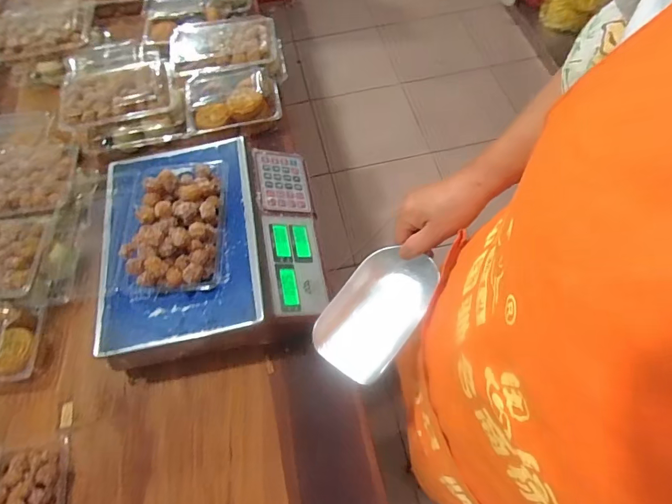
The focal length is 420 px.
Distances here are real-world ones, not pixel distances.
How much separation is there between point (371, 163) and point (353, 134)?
0.535 feet

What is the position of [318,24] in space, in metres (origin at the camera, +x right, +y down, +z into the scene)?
(-0.077, -1.034, 1.895)

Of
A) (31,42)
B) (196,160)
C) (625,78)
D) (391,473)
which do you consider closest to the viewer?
(625,78)

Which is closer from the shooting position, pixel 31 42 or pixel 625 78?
pixel 625 78

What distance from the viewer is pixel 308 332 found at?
0.64m

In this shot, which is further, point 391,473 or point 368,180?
point 368,180

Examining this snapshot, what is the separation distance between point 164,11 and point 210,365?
754mm

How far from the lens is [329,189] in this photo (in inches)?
60.55

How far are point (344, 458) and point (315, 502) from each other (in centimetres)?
6.5

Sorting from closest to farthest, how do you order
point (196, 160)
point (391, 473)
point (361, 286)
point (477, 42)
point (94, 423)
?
point (361, 286) < point (94, 423) < point (196, 160) < point (391, 473) < point (477, 42)

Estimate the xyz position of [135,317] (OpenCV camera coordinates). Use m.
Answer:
(-0.270, 0.088, 0.560)

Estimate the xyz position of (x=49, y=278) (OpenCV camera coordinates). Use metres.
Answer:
(-0.454, 0.043, 0.662)

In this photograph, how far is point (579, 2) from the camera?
1648mm

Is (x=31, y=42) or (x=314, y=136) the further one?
(x=314, y=136)

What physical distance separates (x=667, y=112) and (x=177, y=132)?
0.81 meters

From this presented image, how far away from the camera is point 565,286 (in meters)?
0.17

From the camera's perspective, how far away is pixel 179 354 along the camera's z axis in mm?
608

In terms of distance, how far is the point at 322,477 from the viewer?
1.900 feet

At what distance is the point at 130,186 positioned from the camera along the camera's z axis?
0.64 m

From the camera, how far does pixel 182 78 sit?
0.82 metres

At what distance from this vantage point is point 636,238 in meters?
0.14

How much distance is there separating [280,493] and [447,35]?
1878 mm

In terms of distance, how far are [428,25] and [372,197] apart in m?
0.92
